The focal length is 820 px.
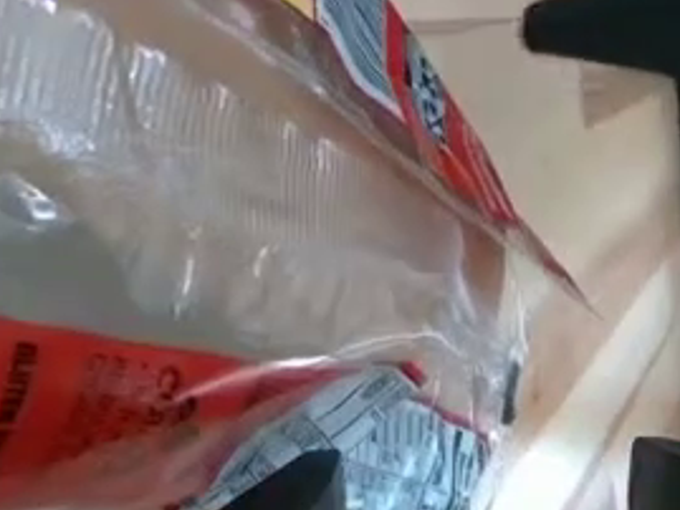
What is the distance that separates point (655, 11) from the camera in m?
0.155

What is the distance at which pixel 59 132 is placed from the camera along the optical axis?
12.0 cm

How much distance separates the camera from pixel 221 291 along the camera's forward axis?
143 mm

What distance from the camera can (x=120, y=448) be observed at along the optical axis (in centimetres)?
12.3

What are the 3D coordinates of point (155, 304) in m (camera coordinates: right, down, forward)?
(-0.028, 0.008, 0.130)

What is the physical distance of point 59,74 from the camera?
121 millimetres

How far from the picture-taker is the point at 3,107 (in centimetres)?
11.4

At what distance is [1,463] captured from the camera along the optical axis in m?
0.112

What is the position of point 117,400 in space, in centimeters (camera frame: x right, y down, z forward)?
(-3.3, 2.2, 12.2)

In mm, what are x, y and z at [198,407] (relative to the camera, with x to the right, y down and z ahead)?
(-23, 25, 134)

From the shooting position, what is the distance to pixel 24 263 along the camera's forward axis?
11.3 centimetres

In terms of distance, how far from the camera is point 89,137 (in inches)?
4.90
